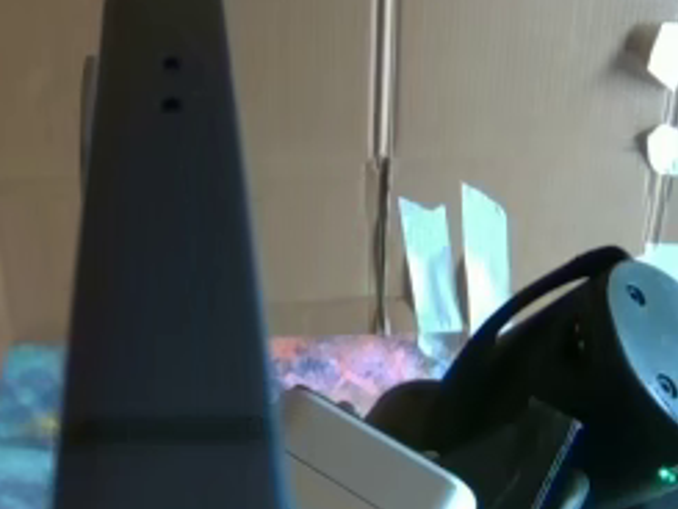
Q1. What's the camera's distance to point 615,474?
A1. 9.3 inches.

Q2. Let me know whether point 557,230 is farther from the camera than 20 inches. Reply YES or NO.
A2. YES.

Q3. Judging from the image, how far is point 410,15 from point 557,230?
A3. 12.0 inches.

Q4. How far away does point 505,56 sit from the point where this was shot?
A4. 38.2 inches.

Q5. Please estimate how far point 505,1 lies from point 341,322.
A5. 15.6 inches.

